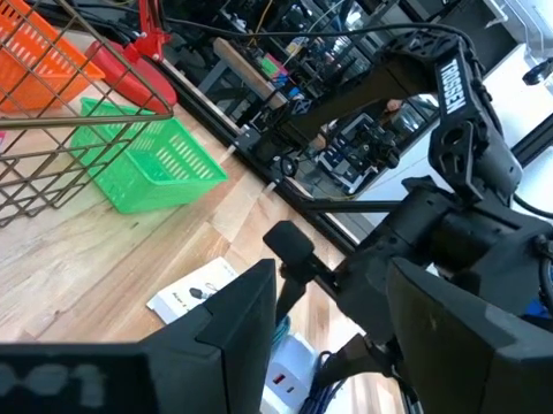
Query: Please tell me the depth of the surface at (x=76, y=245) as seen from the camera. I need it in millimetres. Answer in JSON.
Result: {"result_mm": 306}
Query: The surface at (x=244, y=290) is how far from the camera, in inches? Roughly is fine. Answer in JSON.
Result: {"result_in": 3}
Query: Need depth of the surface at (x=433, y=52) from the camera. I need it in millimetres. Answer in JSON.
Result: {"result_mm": 443}
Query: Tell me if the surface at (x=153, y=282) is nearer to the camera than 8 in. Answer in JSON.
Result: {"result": false}
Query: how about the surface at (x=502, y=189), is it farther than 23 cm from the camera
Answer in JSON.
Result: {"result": true}
